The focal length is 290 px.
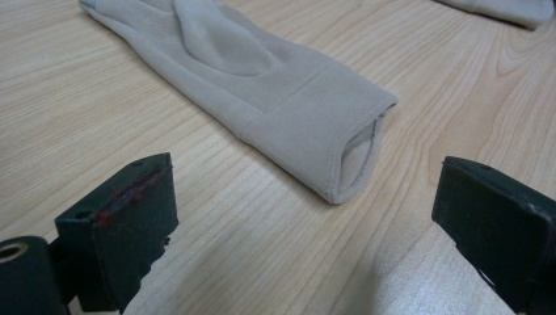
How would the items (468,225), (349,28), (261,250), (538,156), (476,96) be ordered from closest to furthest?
1. (468,225)
2. (261,250)
3. (538,156)
4. (476,96)
5. (349,28)

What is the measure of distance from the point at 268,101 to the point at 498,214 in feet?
0.417

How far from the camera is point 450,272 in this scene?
0.114 meters

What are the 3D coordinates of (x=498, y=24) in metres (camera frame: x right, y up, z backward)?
(0.199, 0.120, -0.255)

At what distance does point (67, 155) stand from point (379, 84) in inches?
7.19

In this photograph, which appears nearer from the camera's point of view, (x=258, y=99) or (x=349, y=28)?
(x=258, y=99)

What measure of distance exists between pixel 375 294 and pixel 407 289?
0.043 ft

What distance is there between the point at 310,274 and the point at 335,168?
52 mm

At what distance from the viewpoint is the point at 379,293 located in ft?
0.352

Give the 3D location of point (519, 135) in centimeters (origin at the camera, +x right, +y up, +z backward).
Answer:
(14.3, 1.3, -16.7)

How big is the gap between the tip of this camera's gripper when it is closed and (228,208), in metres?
0.036

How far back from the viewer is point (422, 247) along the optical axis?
120 millimetres

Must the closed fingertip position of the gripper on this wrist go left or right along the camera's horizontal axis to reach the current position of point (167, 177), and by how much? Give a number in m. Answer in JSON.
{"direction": "left", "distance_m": 0.041}

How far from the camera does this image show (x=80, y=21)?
0.692 feet

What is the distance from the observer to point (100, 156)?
13.7 centimetres

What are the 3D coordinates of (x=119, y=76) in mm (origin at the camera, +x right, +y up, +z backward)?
(-98, 50, -175)

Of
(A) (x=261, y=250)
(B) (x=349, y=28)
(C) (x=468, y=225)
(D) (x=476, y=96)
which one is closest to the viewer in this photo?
(C) (x=468, y=225)

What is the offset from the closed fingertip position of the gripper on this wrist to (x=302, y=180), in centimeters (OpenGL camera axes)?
(0.2, -0.3, -2.2)

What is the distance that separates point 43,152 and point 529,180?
244 mm

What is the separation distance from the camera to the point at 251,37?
206mm

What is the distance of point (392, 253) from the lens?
0.117m

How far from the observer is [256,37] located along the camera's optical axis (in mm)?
213

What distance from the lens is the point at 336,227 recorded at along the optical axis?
0.403ft

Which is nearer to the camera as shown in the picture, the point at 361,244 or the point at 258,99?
the point at 361,244

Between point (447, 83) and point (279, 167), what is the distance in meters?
0.139

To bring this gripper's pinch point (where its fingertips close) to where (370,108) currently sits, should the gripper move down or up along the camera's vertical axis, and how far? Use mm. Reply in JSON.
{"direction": "up", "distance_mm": 37}
